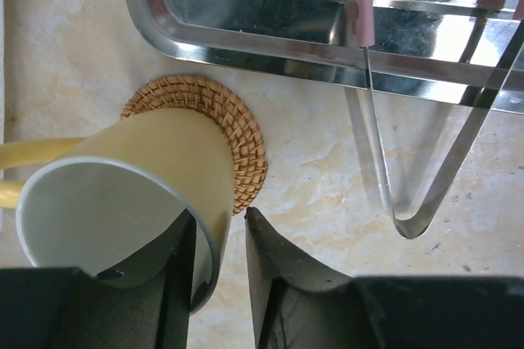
Operator: Would cropping away the right half of the photo leave the yellow cup at [126, 182] in it?
Robot: yes
Operator: If the yellow cup at [126, 182] were slid sideways to the nearer side edge of the photo, which edge would it reach, left or right?
Robot: left
